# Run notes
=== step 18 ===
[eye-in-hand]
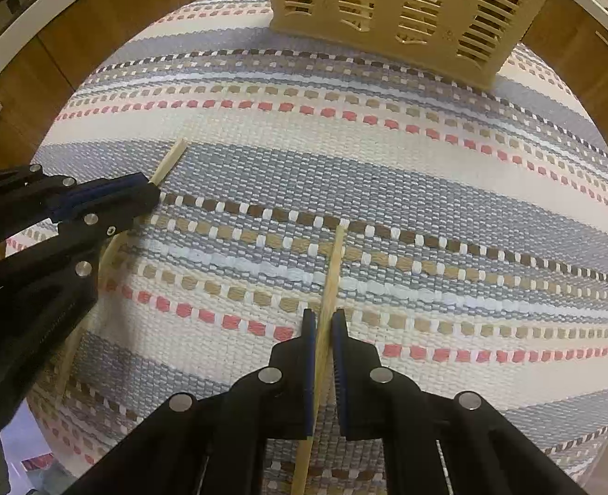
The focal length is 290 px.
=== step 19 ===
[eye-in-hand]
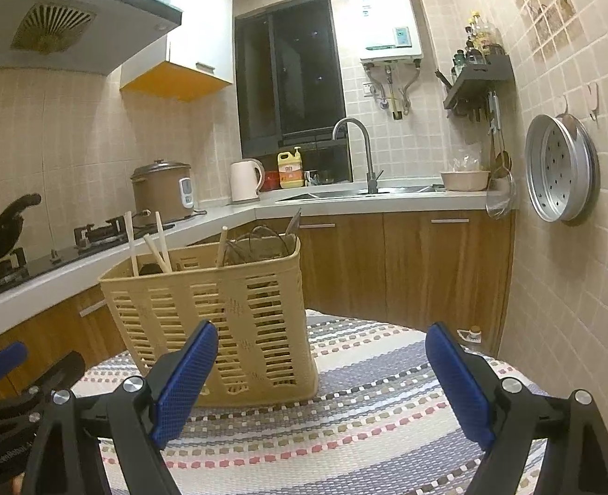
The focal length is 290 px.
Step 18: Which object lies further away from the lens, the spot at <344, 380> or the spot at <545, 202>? spot at <545, 202>
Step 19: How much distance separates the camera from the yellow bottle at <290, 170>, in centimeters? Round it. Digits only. 173
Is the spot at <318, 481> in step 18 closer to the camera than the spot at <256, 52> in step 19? Yes
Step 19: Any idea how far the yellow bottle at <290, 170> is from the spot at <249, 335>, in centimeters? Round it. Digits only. 160
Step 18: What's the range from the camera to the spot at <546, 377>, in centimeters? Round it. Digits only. 11
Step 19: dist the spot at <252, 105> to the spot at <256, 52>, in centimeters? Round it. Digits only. 42
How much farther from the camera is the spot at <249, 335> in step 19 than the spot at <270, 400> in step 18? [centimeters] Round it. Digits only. 16
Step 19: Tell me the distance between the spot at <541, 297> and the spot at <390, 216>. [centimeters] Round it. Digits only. 61
